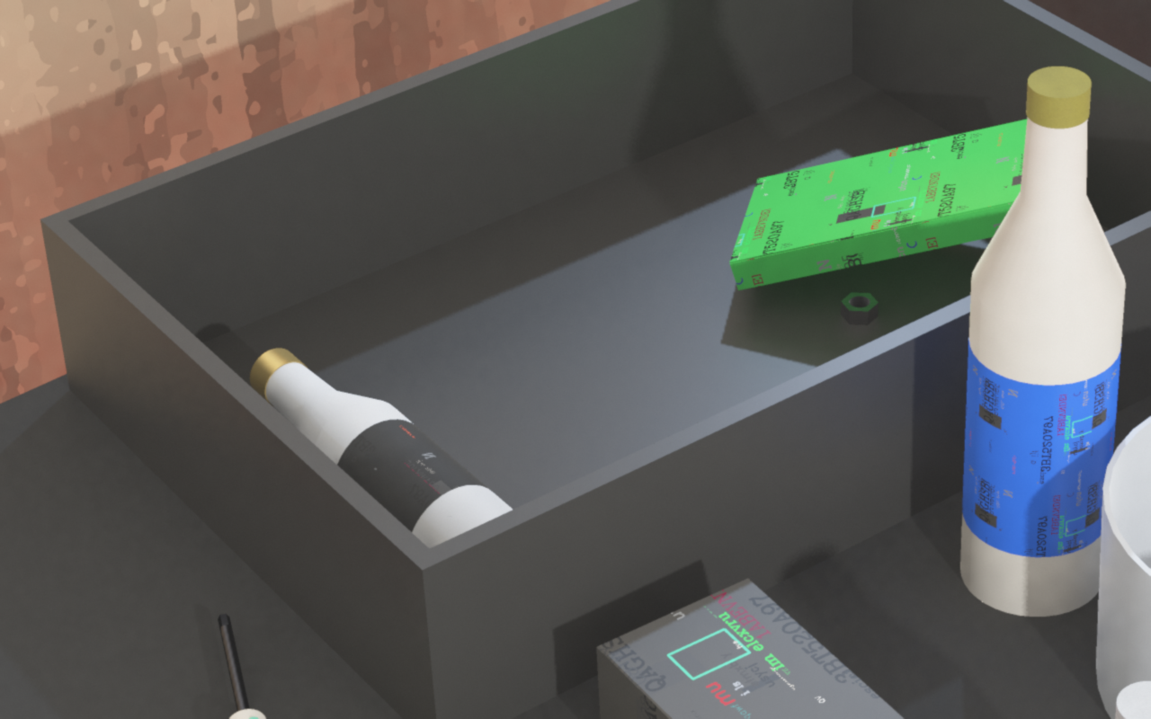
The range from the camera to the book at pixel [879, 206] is 1.81 m.
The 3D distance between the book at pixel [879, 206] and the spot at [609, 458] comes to 0.24 m.
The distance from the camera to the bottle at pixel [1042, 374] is 1.50 m.
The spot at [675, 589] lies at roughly 1.57 m from the camera.
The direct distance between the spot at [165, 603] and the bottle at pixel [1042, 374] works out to 0.49 m.
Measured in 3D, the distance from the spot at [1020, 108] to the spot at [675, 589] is 0.49 m.
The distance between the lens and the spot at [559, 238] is 1.90 m.
